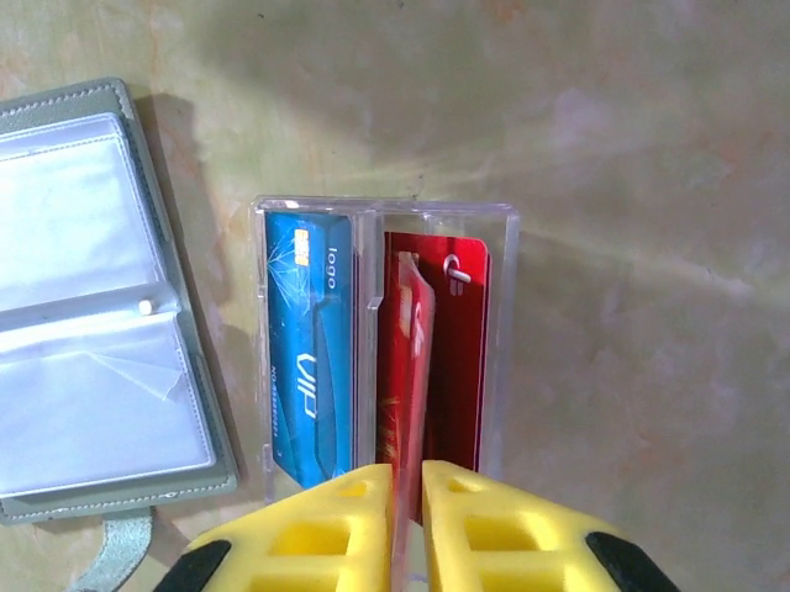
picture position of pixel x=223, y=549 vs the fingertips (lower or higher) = lower
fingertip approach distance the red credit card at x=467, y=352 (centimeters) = 3
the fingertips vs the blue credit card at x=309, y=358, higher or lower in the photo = lower
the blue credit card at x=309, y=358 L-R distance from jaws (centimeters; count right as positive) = -3
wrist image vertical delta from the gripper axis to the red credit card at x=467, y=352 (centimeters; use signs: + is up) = +1
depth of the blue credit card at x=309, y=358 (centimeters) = 15
